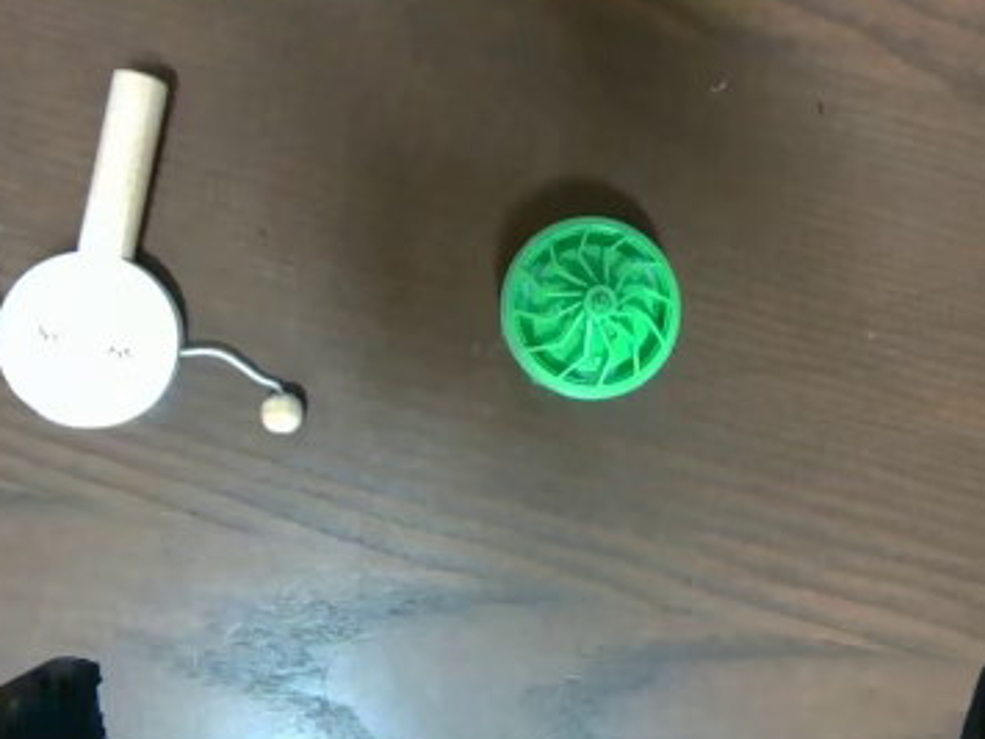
The distance separating the green spiral disc near (590, 294) and the little rattle drum near (87, 322) is roughly 144 mm.
From the lens, the little rattle drum near (87, 322) is about 256 mm away.
The estimated width of the green spiral disc near (590, 294) is 50 mm.
